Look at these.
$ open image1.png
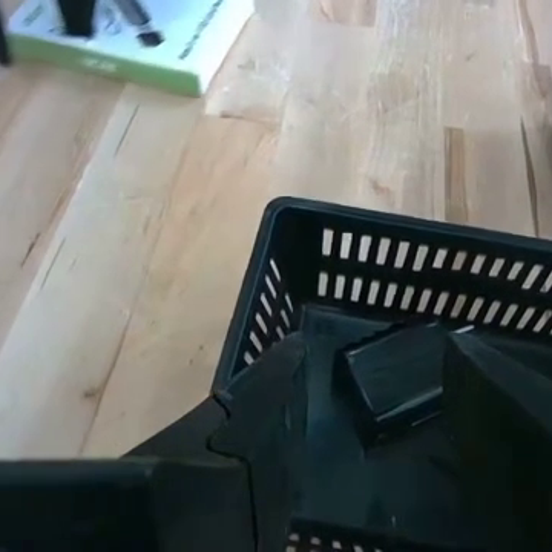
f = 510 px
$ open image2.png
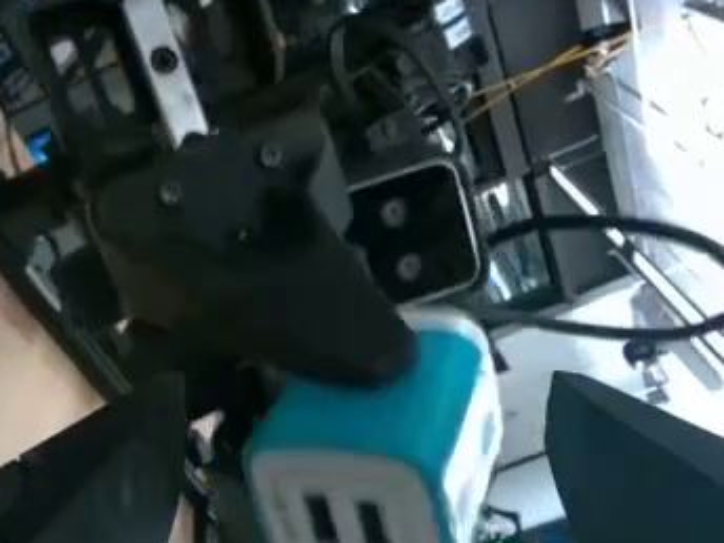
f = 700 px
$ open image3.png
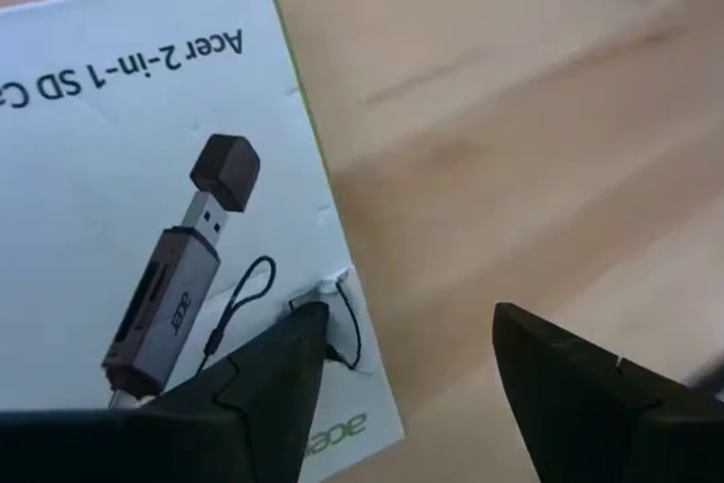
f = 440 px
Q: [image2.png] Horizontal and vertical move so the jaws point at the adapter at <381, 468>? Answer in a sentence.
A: It needs 0.2 centimetres left and 0.0 centimetres down.
